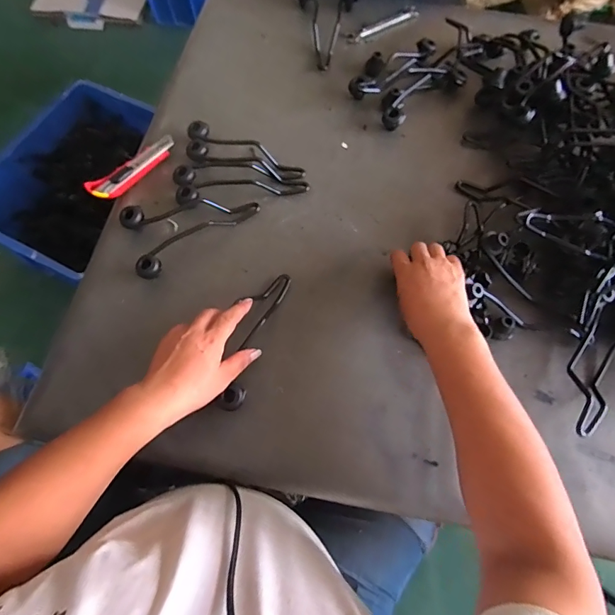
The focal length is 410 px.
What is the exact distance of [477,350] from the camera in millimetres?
416

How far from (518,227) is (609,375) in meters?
0.227

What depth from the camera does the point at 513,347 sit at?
54.9 centimetres

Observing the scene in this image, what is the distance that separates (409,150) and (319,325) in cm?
34.3

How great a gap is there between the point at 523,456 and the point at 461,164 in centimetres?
47.6

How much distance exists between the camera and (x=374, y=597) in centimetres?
53.3

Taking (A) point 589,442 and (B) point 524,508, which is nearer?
(B) point 524,508

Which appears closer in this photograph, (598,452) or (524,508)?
(524,508)

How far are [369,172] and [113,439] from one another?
0.523 m

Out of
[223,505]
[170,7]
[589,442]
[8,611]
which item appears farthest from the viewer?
[170,7]

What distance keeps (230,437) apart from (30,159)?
124.0 cm

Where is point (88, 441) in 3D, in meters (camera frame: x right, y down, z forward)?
(-0.215, 0.132, 0.400)

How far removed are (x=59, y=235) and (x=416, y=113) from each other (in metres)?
1.127

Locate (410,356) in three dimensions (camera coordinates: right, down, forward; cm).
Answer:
(13.8, 6.5, 54.4)

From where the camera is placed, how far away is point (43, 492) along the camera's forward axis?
14.75 inches

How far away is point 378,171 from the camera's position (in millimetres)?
663

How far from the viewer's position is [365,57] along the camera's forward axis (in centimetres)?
75.2

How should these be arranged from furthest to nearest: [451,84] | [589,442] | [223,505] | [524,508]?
1. [451,84]
2. [589,442]
3. [223,505]
4. [524,508]

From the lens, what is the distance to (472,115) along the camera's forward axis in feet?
2.284

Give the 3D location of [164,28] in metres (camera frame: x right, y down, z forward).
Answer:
(-0.653, -1.269, 1.855)

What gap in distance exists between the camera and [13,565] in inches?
14.00

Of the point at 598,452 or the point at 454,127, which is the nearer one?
the point at 598,452

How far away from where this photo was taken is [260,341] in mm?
555
